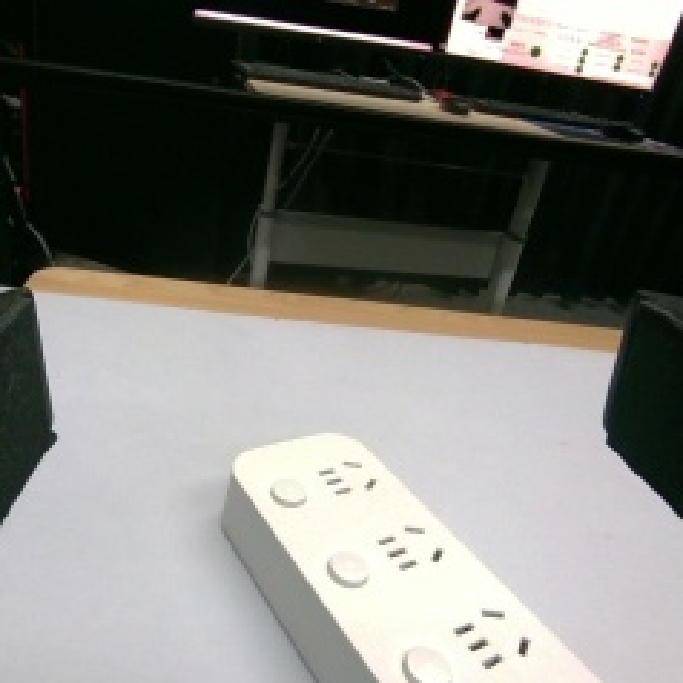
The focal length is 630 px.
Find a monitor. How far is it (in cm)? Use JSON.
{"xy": [601, 38], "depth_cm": 161.4}
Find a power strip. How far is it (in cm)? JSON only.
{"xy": [397, 612], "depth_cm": 20.7}
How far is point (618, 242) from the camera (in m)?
2.473
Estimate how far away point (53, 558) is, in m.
0.247
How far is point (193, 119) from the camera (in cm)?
185.0
